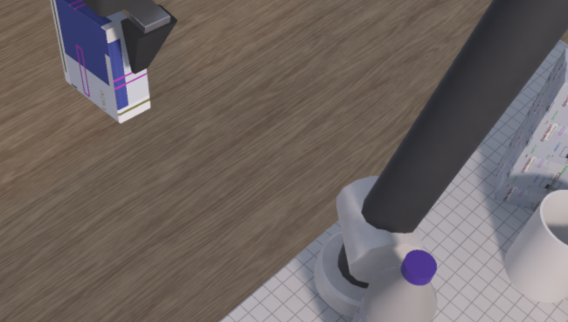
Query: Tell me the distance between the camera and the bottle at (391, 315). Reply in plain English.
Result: The camera sees the bottle at (391, 315) at a depth of 72 centimetres.
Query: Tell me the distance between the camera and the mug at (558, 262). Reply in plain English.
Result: The camera sees the mug at (558, 262) at a depth of 87 centimetres.
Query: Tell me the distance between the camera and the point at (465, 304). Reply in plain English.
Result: The camera sees the point at (465, 304) at a depth of 91 centimetres.
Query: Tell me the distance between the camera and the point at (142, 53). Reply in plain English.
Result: The camera sees the point at (142, 53) at a depth of 52 centimetres.
